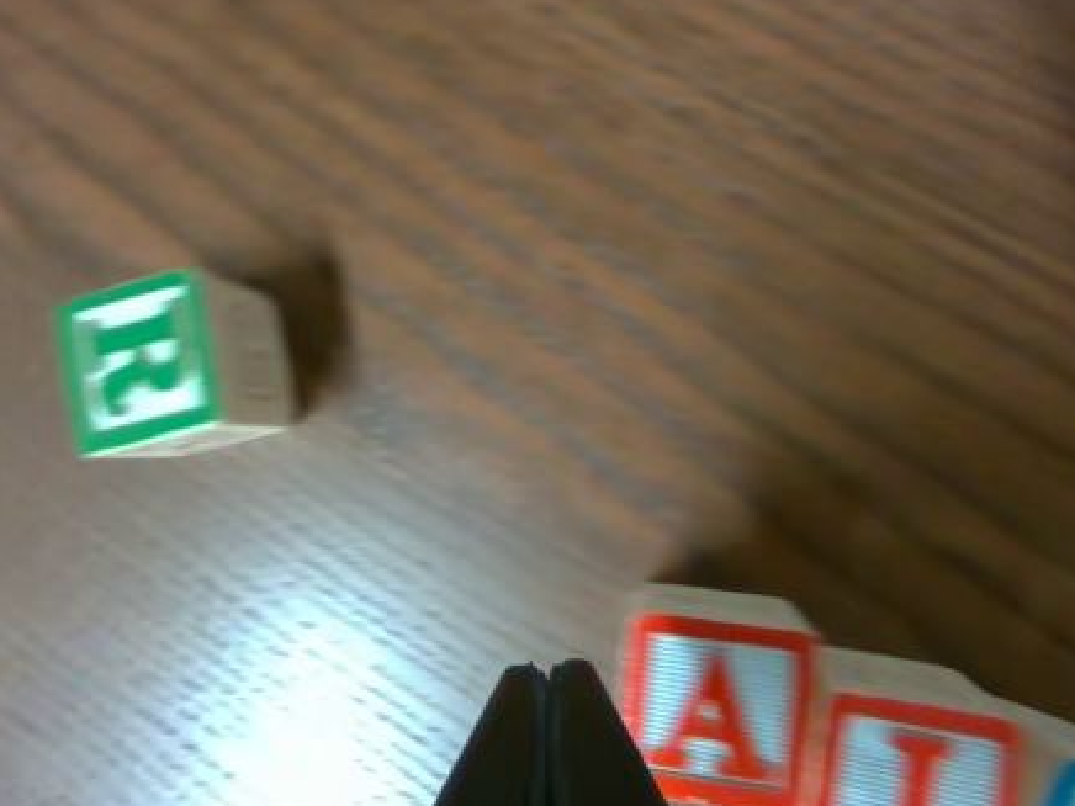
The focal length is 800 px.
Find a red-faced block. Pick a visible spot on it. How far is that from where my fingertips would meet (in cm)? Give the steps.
Where the fingertips would meet: at (535, 724), depth ≈ 9.5 cm
Red-faced block: at (908, 804), depth ≈ 12.4 cm
Forward = object depth − fingertip depth = 12.4 − 9.5 = 2.9 cm
Right of the fingertips ≈ 5.8 cm
Down from the fingertips ≈ 2.3 cm
Distance = √(forward² + right² + down²) = √(2.9² + 5.8² + 2.3²) = 6.9 cm
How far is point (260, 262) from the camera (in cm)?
17.4
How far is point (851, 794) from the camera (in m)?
0.125
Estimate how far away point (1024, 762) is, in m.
0.121
